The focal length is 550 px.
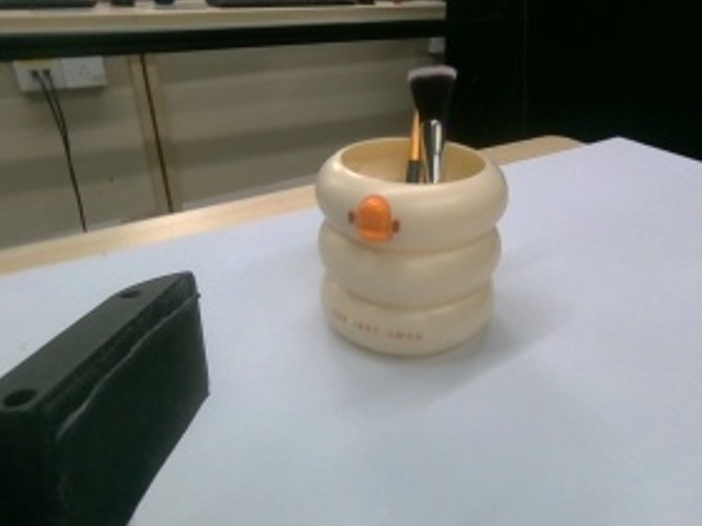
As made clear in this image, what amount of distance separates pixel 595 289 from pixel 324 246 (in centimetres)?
19.1

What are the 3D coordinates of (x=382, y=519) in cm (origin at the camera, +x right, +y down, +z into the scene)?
(1.3, 10.1, 21.4)

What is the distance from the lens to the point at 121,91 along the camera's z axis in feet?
4.478

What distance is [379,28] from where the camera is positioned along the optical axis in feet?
4.041

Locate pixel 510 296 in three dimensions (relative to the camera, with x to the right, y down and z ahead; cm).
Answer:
(10.5, 2.2, 34.9)

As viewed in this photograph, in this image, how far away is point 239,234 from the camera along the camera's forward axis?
0.434 m

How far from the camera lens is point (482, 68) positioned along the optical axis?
1.449 metres

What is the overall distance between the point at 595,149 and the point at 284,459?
545 millimetres

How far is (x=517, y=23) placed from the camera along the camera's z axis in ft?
4.661

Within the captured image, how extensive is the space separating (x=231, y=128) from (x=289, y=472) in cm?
144.2

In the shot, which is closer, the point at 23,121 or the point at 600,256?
the point at 600,256

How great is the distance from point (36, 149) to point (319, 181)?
1.267 meters

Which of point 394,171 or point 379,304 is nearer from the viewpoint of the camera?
point 379,304

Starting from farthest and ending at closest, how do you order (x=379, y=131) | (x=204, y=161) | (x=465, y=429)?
1. (x=379, y=131)
2. (x=204, y=161)
3. (x=465, y=429)

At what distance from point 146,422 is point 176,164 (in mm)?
1544

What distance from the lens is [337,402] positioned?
0.891 ft

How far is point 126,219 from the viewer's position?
1500 millimetres

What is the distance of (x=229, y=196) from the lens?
1649 mm

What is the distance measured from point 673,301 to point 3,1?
1573mm

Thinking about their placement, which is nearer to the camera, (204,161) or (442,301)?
(442,301)

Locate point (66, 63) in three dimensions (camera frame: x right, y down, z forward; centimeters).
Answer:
(-62.4, -44.1, 126.5)

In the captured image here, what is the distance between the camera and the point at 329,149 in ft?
5.779

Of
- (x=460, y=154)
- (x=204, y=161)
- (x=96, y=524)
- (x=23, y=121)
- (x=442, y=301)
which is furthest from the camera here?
(x=204, y=161)
